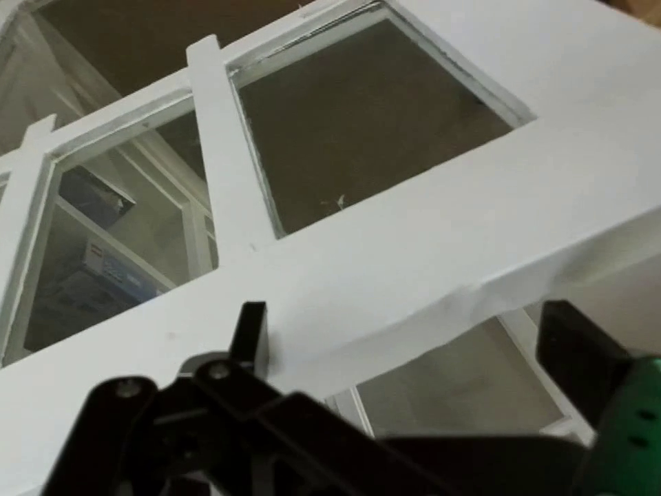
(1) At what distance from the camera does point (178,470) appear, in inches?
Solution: 4.4 in.
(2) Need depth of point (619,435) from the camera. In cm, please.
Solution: It's about 8.8 cm away.
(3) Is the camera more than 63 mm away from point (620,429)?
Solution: Yes
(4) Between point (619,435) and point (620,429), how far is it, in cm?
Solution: Best guess: 0.2 cm.
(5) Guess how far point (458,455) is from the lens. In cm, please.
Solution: Depth: 9.1 cm.
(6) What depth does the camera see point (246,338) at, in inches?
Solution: Estimated at 5.2 in.
